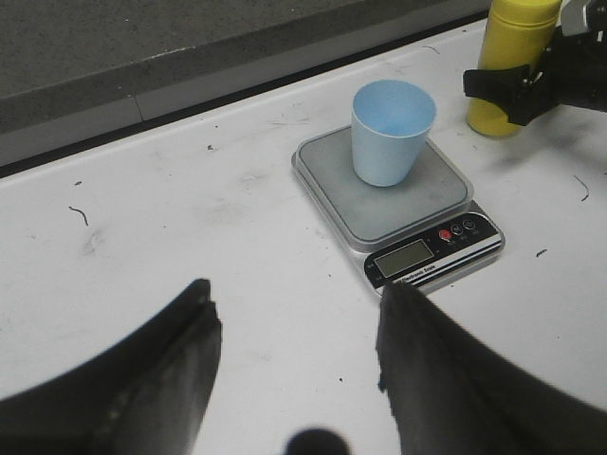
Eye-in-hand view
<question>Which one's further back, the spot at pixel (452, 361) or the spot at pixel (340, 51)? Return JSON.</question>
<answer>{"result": "spot at pixel (340, 51)"}</answer>
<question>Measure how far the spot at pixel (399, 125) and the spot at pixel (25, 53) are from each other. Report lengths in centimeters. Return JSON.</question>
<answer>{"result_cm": 39.4}</answer>
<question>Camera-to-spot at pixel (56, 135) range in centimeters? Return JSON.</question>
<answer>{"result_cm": 51.5}</answer>
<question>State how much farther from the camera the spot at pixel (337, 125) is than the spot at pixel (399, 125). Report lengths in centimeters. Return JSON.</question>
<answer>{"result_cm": 12.8}</answer>
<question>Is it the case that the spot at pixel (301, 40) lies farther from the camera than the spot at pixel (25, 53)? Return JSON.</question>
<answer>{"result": true}</answer>
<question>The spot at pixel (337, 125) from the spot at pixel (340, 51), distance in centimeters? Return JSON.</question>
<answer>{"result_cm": 12.1}</answer>
